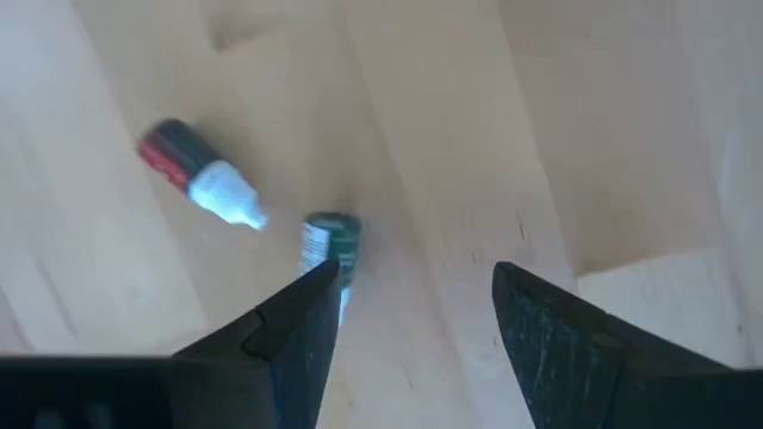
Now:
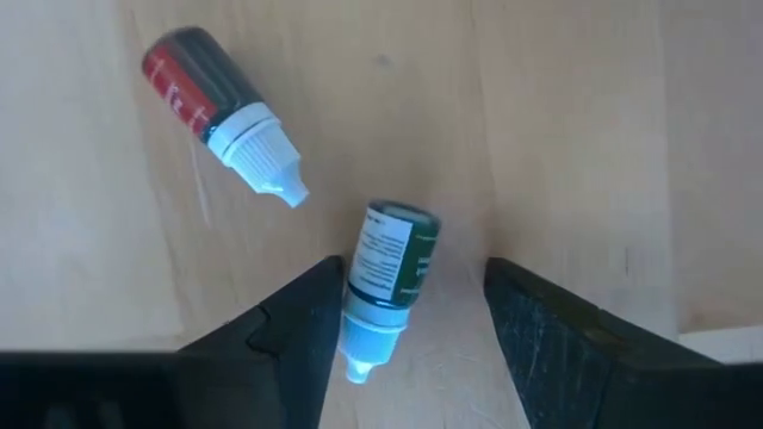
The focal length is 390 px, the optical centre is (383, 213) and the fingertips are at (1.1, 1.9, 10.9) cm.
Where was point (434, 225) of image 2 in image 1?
[351, 227]
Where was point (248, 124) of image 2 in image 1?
[213, 177]
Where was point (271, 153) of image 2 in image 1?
[234, 194]
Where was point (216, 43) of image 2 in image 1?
[185, 125]
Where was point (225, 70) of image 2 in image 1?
[192, 144]
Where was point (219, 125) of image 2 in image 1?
[194, 182]
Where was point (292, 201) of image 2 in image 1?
[256, 225]
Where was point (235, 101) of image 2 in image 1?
[200, 164]
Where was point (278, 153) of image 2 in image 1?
[239, 193]
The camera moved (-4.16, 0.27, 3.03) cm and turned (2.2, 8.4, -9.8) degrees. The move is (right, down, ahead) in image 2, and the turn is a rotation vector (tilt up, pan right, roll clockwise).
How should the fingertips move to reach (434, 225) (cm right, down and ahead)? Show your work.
Match in image 1: (351, 227)
Lens distortion: small
Without the rotation = (351, 227) rotated by (-2.2, -8.4, 9.8) degrees = (289, 232)
Parallax in x = 289 - 434 = -145 px
Pixels from centre = 289 - 383 = -94 px
Depth = (focal length * move right - pixels from centre * move ahead) / parallax = (390 * (-4.16) - (-94) * 3.03) / (-145) = (-1622.4 - (-284.82)) / (-145) = -1337.58 / (-145) = 9.2 cm
Right of the camera = (x - centre x) * depth / focal length = (434 - 383) * 9.2 / 390 = 1.2 cm
Down from the camera = (y - centre y) * depth / focal length = (225 - 213) * 9.2 / 390 = 0.3 cm
From the fingertips = (right, down, depth) - fingertips = (1.2, 0.3, 9.2) - (1.1, 1.9, 10.9) = (0.1, -1.6, -1.7) cm
Between the fingers? no
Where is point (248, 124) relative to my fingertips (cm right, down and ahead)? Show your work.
Match in image 1: (213, 177)
Lens distortion: small
Without the rotation = (213, 177) rotated by (-2.2, -8.4, 9.8) degrees = (149, 154)
Parallax in x = 149 - 248 = -99 px
Pixels from centre = 149 - 383 = -234 px
Depth = (focal length * move right - pixels from centre * move ahead) / parallax = (390 * (-4.16) - (-234) * 3.03) / (-99) = (-1622.4 - (-709.02)) / (-99) = -913.38 / (-99) = 9.2 cm
Right of the camera = (x - centre x) * depth / focal length = (248 - 383) * 9.2 / 390 = -3.2 cm
Down from the camera = (y - centre y) * depth / focal length = (124 - 213) * 9.2 / 390 = -2.1 cm
From the fingertips = (right, down, depth) - fingertips = (-3.2, -2.1, 9.2) - (1.1, 1.9, 10.9) = (-4.3, -4.0, -1.7) cm
Between the fingers? no
